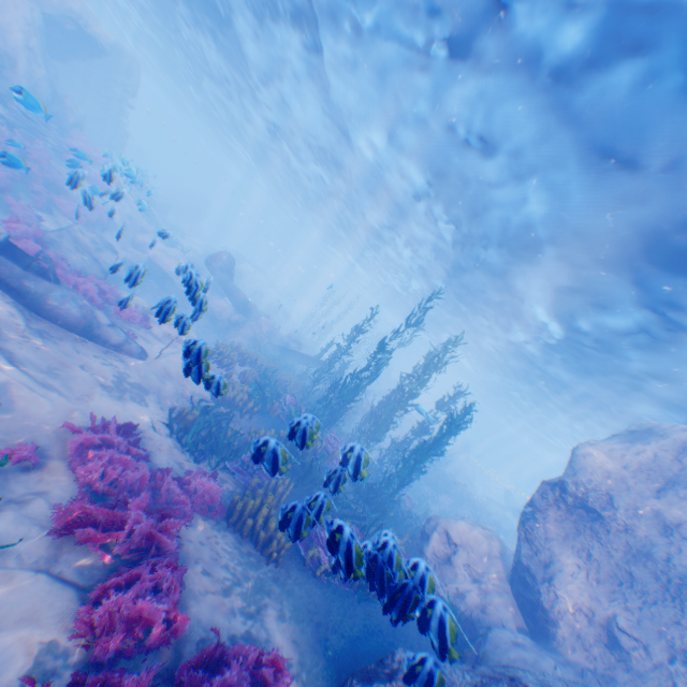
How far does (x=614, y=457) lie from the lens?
1044 cm

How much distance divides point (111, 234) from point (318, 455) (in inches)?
766

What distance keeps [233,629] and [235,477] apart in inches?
183

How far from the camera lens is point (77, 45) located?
20984 mm

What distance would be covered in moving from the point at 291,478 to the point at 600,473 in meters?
8.95

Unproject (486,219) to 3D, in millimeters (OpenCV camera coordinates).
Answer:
(6287, -5439, 15070)

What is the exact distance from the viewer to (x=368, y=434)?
1421 cm

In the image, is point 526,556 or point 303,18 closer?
point 526,556

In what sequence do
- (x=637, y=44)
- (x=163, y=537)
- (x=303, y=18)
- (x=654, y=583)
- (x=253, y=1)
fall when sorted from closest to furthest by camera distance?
1. (x=163, y=537)
2. (x=637, y=44)
3. (x=654, y=583)
4. (x=303, y=18)
5. (x=253, y=1)

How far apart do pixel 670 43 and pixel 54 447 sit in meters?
13.1

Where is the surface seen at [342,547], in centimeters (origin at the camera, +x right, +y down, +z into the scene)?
(-1, 240, 404)

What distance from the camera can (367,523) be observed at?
9445 millimetres

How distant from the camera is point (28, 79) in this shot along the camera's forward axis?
1683 centimetres

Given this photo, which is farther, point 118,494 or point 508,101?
point 508,101

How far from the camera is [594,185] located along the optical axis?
977 cm

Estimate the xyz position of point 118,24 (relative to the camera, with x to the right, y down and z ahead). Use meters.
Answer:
(-23.75, -33.73, 36.28)

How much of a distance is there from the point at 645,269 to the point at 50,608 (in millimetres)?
15554

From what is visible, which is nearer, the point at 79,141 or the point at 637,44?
the point at 637,44

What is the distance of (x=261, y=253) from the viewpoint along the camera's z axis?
64312 millimetres

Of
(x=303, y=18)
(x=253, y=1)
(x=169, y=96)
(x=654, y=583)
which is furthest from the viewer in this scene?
(x=169, y=96)

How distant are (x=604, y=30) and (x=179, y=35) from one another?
30.1 meters

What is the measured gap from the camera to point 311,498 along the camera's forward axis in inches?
211

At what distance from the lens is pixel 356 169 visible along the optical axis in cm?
2098
